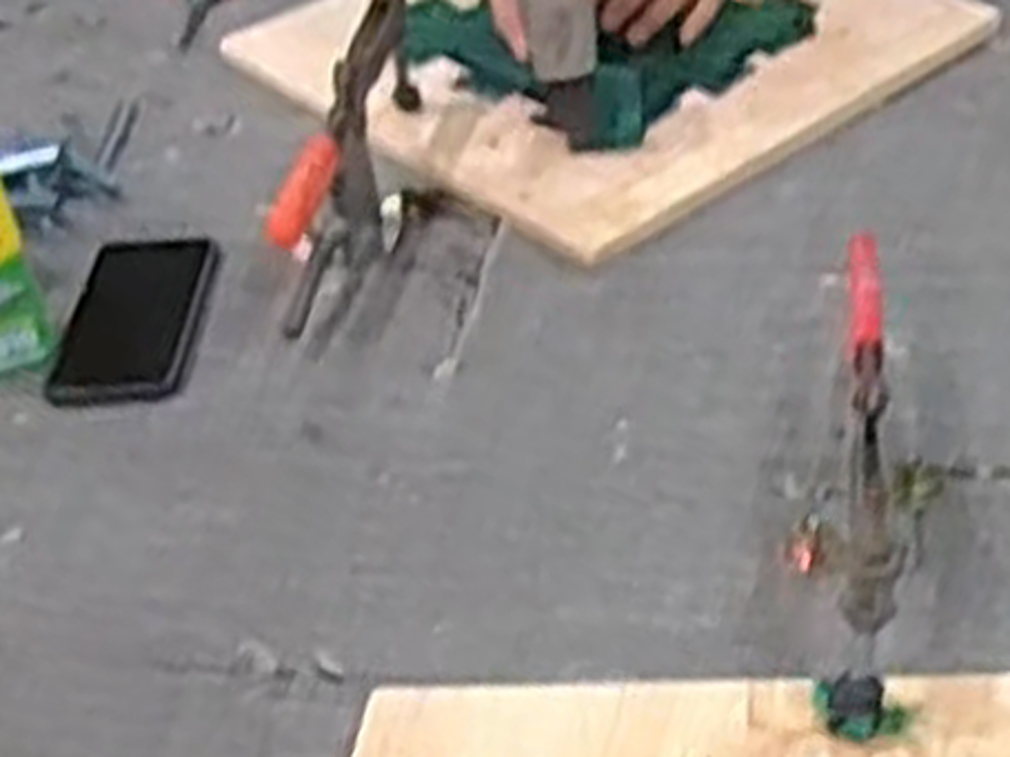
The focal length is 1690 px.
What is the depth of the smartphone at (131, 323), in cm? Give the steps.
Edges: (47, 400), (216, 245)
Physical span across the line of sight ≈ 13.9 cm
Span in pixels = √((216 − 47)² + (400 − 245)²) = 229 px
Distance from the camera = focal length × physical span / span in pixels = 1690 × 13.9 / 229 = 102.6 cm
